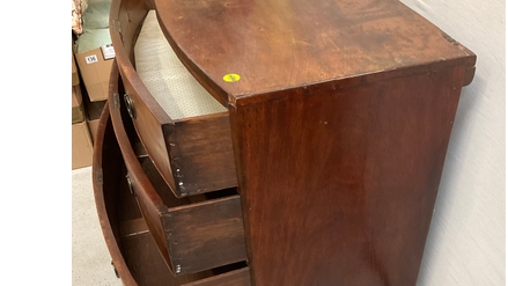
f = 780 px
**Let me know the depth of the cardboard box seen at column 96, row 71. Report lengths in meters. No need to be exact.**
around 3.00 meters

